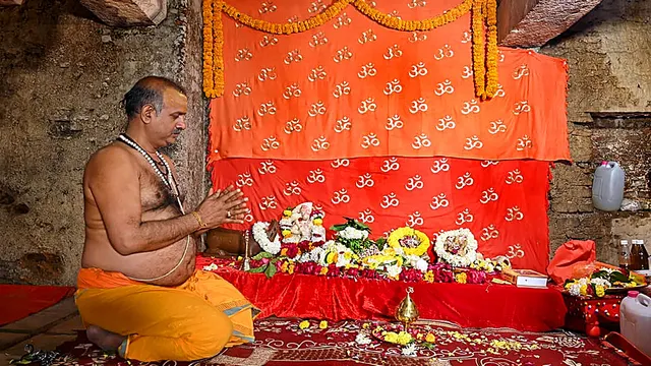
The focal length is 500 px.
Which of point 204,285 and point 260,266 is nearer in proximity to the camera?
point 204,285

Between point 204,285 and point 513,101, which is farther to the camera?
point 513,101

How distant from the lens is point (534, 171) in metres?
5.01

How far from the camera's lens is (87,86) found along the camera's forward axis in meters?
4.96

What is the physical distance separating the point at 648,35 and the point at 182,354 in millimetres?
5211

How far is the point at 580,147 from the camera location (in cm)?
507

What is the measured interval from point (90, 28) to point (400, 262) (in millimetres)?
3750

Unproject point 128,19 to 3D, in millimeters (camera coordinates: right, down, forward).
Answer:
(-1838, -1524, 4703)

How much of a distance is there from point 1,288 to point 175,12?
10.4ft

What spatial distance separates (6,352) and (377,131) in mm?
3553

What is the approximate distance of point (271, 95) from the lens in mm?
5242

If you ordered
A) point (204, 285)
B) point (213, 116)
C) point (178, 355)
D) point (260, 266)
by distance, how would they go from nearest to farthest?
point (178, 355), point (204, 285), point (260, 266), point (213, 116)

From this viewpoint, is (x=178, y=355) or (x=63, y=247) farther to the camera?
(x=63, y=247)

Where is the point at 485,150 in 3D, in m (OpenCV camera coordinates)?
(1.58, -0.32, 4.97)

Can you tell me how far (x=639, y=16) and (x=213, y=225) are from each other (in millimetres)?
4759

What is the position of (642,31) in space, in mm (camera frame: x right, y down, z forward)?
(3177, -1525, 5051)

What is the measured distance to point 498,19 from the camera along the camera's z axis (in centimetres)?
487

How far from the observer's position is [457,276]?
4.19m

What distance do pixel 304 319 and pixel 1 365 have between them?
2105 mm

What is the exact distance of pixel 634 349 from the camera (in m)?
2.99

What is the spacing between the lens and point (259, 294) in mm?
4270

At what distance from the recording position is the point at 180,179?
485 cm

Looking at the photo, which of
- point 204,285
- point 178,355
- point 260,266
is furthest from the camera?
point 260,266
